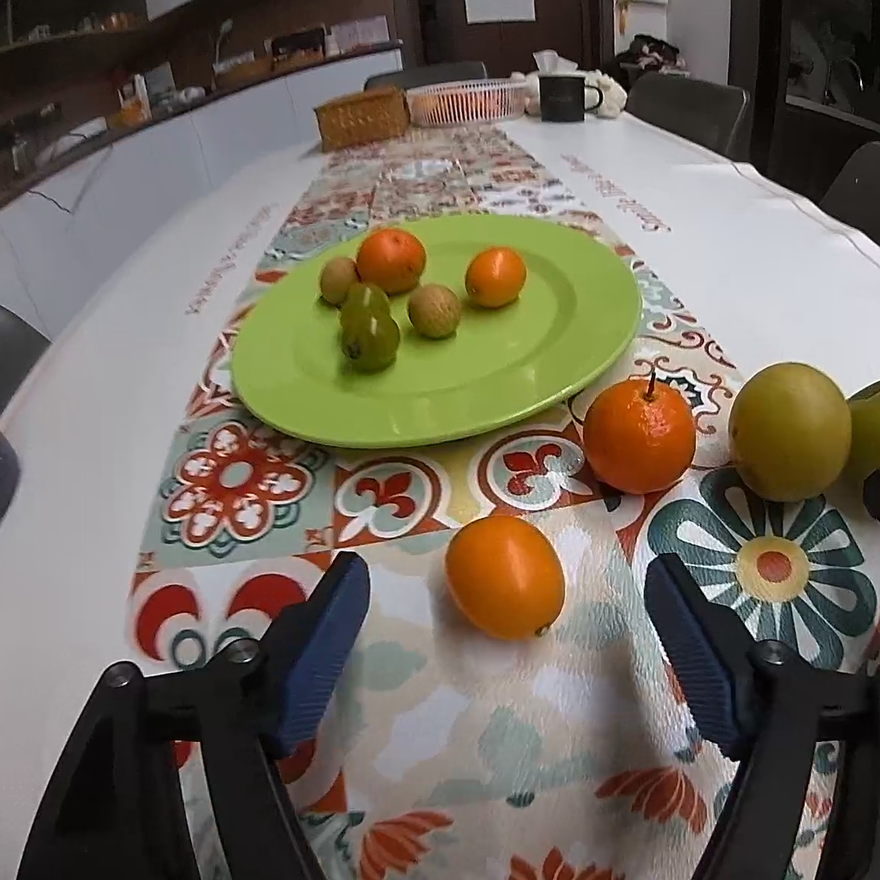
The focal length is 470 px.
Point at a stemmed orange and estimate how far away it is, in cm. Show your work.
Pixel: (639, 435)
Edge pixels: (617, 383), (662, 491)
Size in the image = sqrt((662 - 617)^2 + (491 - 383)^2) = 117 px
Real size: about 4.0 cm
Distance = focal length * real size / size in the image = 470 * 4.0 / 117 = 16.1 cm
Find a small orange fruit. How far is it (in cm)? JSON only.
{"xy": [505, 587], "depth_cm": 11.7}
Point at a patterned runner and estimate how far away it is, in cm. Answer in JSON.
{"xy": [437, 720], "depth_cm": 11.6}
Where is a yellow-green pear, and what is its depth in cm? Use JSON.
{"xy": [790, 432], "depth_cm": 13.2}
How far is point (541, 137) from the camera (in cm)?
61.0
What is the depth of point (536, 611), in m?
0.117
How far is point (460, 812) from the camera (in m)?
0.096
